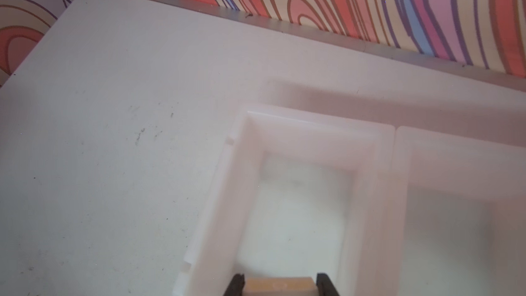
<question>Is rightward gripper motion going to take it away from the containers seen at column 215, row 214?</question>
<answer>Yes</answer>
<question>So if the containers seen at column 215, row 214 were to go to where the adjoining bin seen at column 442, row 149 is, what's that move in the camera's left/right, up/down and forward/back? (Unit: centimetres)</question>
<answer>right: 15.5, then up: 4.3, then back: 1.4</answer>
